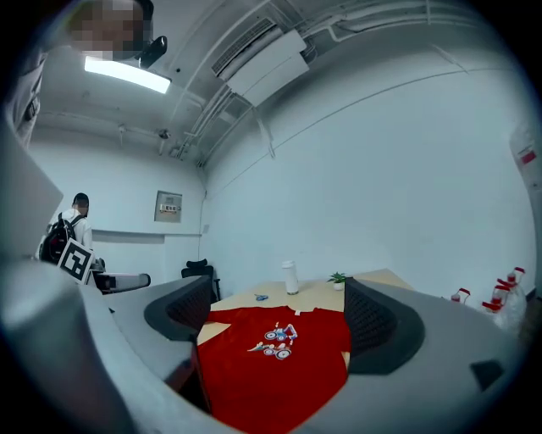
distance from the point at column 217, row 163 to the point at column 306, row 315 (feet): 8.6
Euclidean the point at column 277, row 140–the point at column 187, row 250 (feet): 7.2
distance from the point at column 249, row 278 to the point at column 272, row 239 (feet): 2.0
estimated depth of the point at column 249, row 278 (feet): 4.7
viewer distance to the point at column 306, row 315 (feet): 1.3
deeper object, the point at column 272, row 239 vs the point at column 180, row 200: point at column 180, row 200
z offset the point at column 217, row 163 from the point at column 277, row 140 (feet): 3.0
